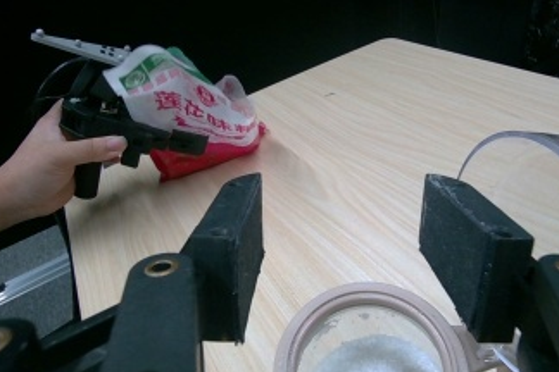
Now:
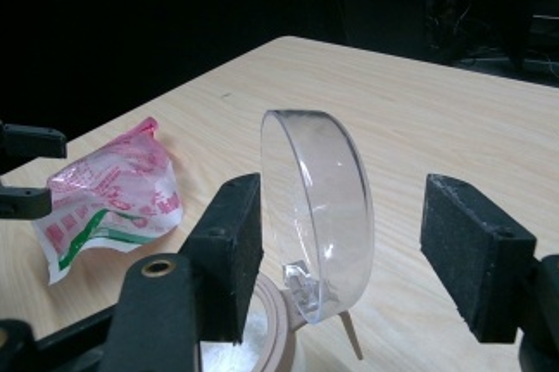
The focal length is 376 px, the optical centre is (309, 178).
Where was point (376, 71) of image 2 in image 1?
[495, 83]
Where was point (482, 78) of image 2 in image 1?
out of view
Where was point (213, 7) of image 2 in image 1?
[307, 3]
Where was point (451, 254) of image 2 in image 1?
on the gripper
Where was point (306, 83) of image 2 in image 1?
[415, 89]
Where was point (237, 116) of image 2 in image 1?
[342, 116]
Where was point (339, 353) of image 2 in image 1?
out of view
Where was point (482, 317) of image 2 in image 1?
on the gripper
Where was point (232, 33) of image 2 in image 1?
[321, 30]
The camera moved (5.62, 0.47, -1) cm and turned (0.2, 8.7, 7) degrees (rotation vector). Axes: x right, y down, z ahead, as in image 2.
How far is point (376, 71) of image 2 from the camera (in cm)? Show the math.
Same point in image 1: (495, 83)
Lens distortion: small
Corrected for the turn = (495, 83) rotated by (-0.2, -8.7, -7) degrees = (417, 72)
Shift in x = 417 - 376 = 41 px
Pixels from centre = 417 - 309 = 108 px
Depth = (focal length * move right - pixels from centre * move ahead) / shift = (376 * 5.62 - 108 * (-1)) / 41 = (2113.12 - (-108)) / 41 = 2221.12 / 41 = 54.2 cm
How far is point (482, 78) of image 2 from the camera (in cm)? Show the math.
Same point in image 1: out of view, so can't triangulate
Depth ≈ 48.1 cm
